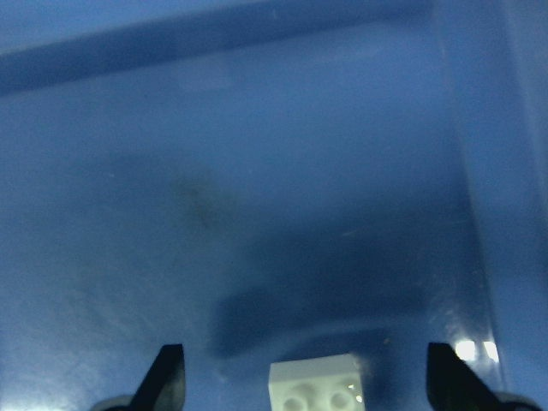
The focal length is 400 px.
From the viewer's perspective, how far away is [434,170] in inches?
6.26

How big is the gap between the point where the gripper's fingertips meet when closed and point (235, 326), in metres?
0.030

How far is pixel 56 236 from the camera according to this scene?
0.164 m

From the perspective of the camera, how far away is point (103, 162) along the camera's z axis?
16.4 centimetres

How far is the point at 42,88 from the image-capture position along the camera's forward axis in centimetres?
16.5

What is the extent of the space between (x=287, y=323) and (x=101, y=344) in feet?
0.252

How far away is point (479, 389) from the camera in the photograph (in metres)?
0.113

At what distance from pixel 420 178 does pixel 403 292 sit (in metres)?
0.046

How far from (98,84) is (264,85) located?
69 mm

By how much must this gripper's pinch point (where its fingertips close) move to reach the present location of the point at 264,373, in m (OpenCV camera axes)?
(-0.017, 0.010, 0.000)

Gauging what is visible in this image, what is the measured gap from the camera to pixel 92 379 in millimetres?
162

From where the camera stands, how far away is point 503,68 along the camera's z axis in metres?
0.145

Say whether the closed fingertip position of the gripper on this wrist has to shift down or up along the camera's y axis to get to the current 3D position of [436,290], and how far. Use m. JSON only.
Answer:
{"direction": "up", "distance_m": 0.024}

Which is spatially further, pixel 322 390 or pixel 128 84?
pixel 128 84

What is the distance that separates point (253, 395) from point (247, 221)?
7.0 cm

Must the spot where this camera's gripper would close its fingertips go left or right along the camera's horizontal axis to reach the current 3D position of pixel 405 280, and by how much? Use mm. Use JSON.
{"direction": "right", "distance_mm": 39}

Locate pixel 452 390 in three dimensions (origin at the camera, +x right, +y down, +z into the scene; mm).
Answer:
(55, 58, 124)

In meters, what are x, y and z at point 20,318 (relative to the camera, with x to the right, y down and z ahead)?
(-0.106, 0.046, 0.164)

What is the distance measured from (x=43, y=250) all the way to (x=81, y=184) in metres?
0.032

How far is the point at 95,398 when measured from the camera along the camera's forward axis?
16.2cm

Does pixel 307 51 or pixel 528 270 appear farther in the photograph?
pixel 307 51

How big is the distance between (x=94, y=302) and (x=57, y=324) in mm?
18

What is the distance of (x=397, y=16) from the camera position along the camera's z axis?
0.160m

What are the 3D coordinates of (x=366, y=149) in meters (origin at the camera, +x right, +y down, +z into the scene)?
(0.036, -0.023, 0.161)

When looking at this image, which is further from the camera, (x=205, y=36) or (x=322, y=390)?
(x=205, y=36)
